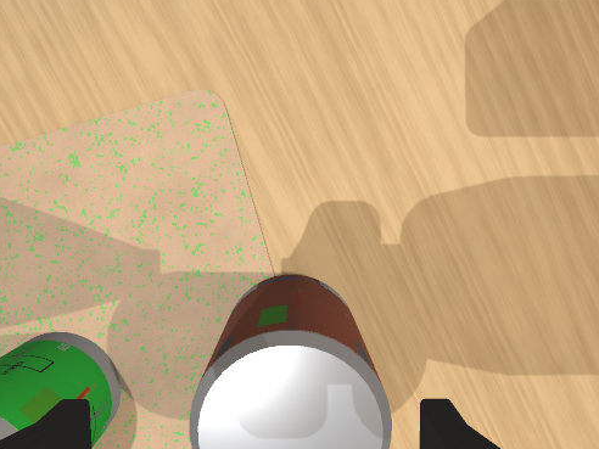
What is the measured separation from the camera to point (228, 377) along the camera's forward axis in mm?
172

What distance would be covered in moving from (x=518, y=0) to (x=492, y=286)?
6.15 inches

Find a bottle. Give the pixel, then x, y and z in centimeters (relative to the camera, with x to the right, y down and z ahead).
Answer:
(7, 402), at (-12.2, 7.4, 20.2)

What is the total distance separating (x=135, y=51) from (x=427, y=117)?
0.16m

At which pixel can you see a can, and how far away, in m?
(290, 405), 0.173 m

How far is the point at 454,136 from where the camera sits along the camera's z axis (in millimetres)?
276

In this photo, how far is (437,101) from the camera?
0.900 feet

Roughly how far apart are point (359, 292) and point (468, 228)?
71 millimetres

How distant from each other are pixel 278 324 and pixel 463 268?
143 mm

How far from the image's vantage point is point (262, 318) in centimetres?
19.6

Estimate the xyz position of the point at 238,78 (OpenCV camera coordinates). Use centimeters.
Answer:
(-3.4, -8.0, 27.2)

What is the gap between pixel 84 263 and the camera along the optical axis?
10.96 inches

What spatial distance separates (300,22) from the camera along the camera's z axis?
10.60 inches

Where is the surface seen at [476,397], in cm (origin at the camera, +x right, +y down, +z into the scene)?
(10.4, 10.2, 29.1)

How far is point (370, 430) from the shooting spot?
6.87 inches

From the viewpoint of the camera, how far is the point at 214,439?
17.4cm
